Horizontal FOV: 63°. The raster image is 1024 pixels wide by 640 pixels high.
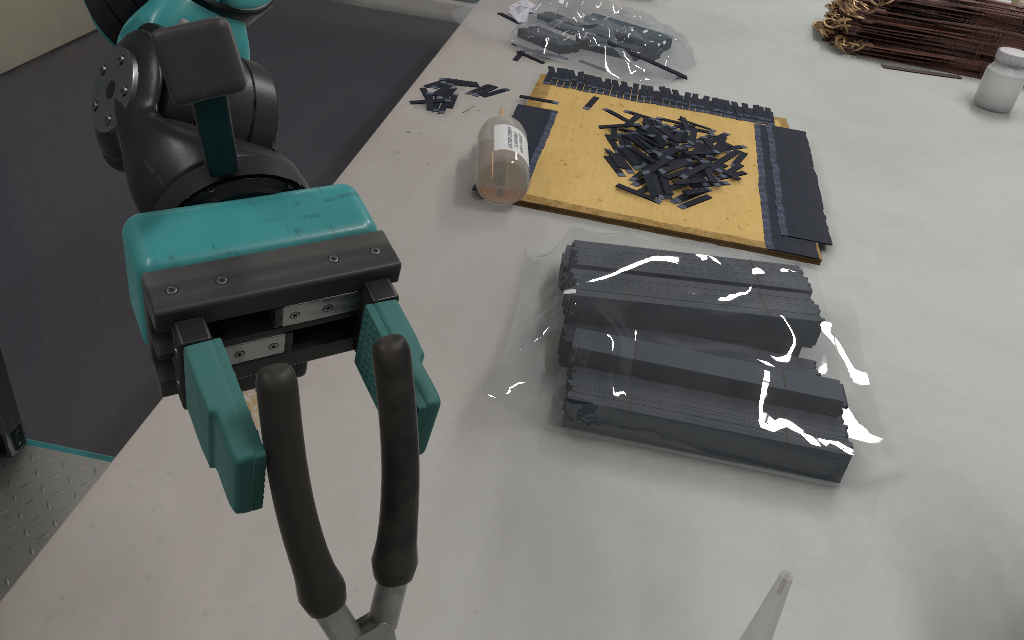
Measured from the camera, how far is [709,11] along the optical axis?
187.5 centimetres

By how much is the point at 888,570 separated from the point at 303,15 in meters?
3.94

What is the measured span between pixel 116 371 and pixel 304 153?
3.878ft

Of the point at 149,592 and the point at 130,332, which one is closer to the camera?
the point at 149,592

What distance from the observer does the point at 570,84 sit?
1344mm

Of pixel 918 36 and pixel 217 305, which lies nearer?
pixel 217 305

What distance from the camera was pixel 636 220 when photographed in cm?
98.3

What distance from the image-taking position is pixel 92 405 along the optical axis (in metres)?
1.70

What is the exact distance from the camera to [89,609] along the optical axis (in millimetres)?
501

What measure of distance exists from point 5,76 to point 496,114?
2.56m

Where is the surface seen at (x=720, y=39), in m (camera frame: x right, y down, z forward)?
(0.420, -0.565, 1.696)

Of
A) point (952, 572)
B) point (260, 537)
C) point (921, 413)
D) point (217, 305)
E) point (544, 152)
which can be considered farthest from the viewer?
point (544, 152)

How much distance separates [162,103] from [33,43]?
3321 mm

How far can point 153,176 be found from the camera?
34.5 cm

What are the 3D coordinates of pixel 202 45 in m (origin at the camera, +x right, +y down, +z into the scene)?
(-0.097, -0.086, 0.264)

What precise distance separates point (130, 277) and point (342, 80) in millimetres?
3196

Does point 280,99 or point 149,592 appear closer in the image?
point 149,592

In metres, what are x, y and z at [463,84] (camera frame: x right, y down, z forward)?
(-0.075, -0.364, 1.302)

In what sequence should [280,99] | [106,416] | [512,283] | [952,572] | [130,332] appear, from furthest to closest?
[280,99] → [130,332] → [106,416] → [512,283] → [952,572]

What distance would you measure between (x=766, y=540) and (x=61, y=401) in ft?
5.05

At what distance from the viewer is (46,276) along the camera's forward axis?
6.682 ft

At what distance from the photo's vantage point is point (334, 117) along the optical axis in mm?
3030

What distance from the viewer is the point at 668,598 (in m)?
0.56
